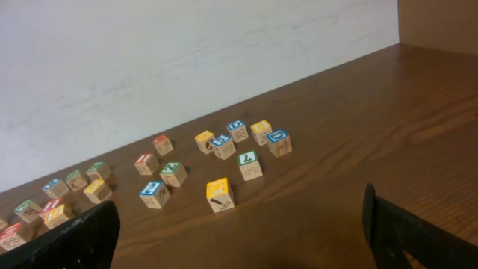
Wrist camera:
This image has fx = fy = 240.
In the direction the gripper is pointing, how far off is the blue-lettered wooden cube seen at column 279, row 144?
Around 27.3 centimetres forward.
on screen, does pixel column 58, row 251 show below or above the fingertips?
Pixel column 58, row 251 appears below the fingertips in the picture.
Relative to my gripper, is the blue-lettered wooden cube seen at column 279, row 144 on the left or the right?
The blue-lettered wooden cube seen at column 279, row 144? right.
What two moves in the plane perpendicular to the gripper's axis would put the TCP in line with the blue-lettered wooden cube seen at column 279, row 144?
You'd move 6.7 centimetres right and 10.5 centimetres down.
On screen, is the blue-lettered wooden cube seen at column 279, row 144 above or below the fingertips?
The blue-lettered wooden cube seen at column 279, row 144 appears above the fingertips in the camera image.
